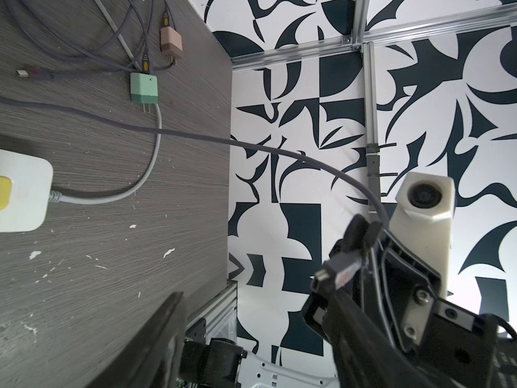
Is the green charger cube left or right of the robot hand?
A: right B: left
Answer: B
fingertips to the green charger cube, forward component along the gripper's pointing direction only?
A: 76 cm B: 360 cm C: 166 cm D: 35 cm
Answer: D
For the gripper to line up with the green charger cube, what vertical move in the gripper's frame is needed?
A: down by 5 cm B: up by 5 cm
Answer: B
